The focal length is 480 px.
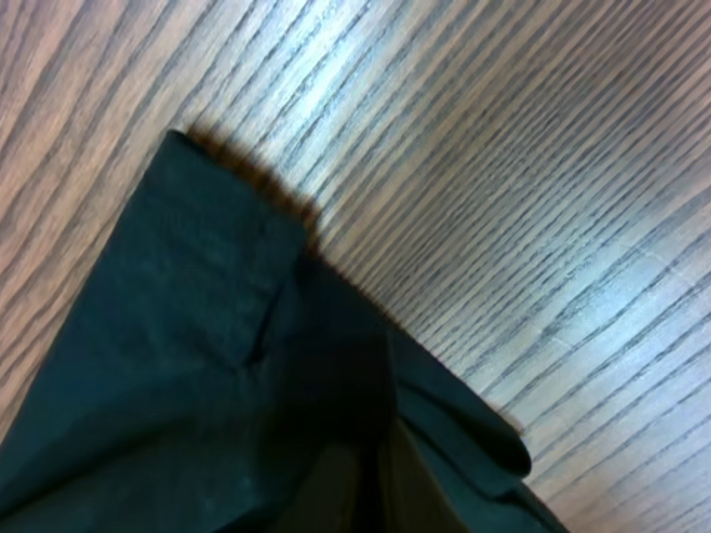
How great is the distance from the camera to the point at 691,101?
12.3 centimetres

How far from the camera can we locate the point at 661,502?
0.176 m

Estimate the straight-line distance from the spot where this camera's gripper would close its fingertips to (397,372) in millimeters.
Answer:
71

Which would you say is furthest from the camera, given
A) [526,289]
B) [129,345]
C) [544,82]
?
[129,345]

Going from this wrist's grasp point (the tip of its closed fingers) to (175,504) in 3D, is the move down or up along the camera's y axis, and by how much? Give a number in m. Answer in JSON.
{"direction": "down", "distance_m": 0.063}

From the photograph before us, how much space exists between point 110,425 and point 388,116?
6.21 inches

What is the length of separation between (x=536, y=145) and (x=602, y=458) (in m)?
0.117

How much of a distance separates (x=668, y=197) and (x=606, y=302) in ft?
0.117

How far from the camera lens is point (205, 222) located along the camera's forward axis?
15.1 cm

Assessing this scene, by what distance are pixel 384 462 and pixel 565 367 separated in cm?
11.0

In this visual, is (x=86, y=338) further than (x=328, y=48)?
Yes

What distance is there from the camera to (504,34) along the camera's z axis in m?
0.123

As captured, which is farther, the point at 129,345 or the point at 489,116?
the point at 129,345

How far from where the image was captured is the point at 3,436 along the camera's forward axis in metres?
0.204

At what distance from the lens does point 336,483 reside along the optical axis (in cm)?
6.5

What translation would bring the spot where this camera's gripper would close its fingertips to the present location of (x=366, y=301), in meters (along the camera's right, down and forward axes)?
(0.002, -0.023, 0.063)

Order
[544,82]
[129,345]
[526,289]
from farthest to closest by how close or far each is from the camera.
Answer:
[129,345] > [526,289] > [544,82]

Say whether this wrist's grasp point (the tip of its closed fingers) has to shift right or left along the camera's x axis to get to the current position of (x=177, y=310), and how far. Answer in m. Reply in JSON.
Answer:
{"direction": "left", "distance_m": 0.062}

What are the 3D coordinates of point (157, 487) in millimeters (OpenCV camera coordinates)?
(-81, 91, 198)

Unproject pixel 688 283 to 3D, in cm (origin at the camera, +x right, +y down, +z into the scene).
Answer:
(10.1, 0.5, 14.2)

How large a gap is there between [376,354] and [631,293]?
0.083m

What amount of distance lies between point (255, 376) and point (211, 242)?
0.052 metres

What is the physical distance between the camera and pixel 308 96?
0.443 ft

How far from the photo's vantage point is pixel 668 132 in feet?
0.415

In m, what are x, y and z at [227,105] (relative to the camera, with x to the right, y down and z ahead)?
(-0.037, -0.046, 0.139)

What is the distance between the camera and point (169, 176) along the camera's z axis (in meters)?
0.147
